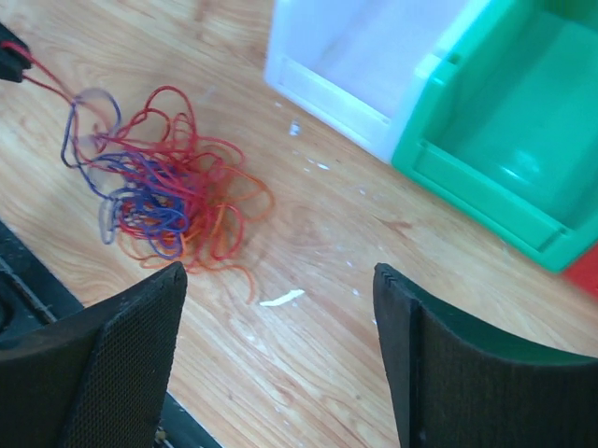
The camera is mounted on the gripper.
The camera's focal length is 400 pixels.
Work out how far point (47,164) is from the camera's viewpoint. Give it in cm.
=> 39.1 centimetres
Which one's further back, point (513,203) or point (177,410)?
=> point (177,410)
How far away from the viewer does point (416,189) sit in cm?
=> 29.5 centimetres
Tell me the distance between the camera and point (513,91). Give it in cm.
=> 29.0 centimetres
